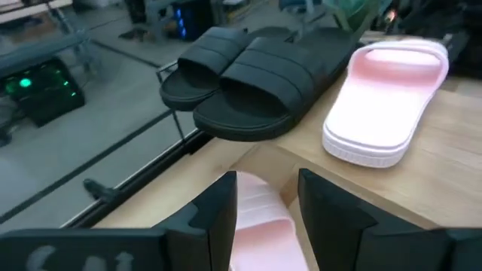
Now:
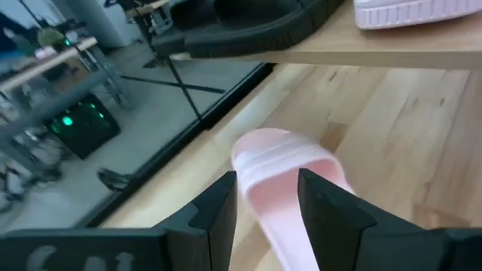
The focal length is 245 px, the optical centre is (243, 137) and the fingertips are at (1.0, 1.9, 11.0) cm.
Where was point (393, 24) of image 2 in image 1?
[342, 158]
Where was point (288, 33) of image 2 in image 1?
[273, 131]
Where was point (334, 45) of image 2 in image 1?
[302, 150]
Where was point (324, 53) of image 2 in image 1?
[296, 154]
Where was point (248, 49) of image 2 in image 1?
[239, 138]
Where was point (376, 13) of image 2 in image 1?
[334, 148]
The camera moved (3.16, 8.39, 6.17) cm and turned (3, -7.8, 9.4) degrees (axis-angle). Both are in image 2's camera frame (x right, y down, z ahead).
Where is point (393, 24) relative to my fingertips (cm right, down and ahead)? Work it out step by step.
In image 1: (342, 158)
Lens distortion: small
With the camera's turn undone = (342, 158) rotated by (-3, 7.8, -9.4) degrees = (387, 152)
Disparity in y = 152 − 24 = 128 px
Pixels from centre = 152 − 137 = 15 px
Depth = (focal length × move down − pixels from centre × move ahead) / disparity = (245 × 8.39 − 15 × 6.17) / 128 = (2055.55 − 92.55) / 128 = 1963 / 128 = 15.3 cm
Right of the camera ≈ 9.5 cm
Down from the camera ≈ -7.3 cm
From the fingertips = (right, down, depth) − fingertips = (9.5, -7.3, 15.3) − (1.0, 1.9, 11.0) = (8.5, -9.2, 4.3) cm
If I closed now, would that point be between the fingertips? no
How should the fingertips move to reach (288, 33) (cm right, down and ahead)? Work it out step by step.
In image 1: (273, 131)
Lens distortion: small
With the camera's turn undone = (273, 131) rotated by (-3, 7.8, -9.4) degrees = (307, 136)
Disparity in y = 136 − 33 = 103 px
Pixels from centre = 136 − 137 = -1 px
Depth = (focal length × move down − pixels from centre × move ahead) / disparity = (245 × 8.39 − (-1) × 6.17) / 103 = (2055.55 − (-6.17)) / 103 = 2061.72 / 103 = 20.0 cm
Right of the camera ≈ 3.8 cm
Down from the camera ≈ -8.7 cm
From the fingertips = (right, down, depth) − fingertips = (3.8, -8.7, 20.0) − (1.0, 1.9, 11.0) = (2.8, -10.6, 9.0) cm
If I closed now, would that point be between the fingertips? no
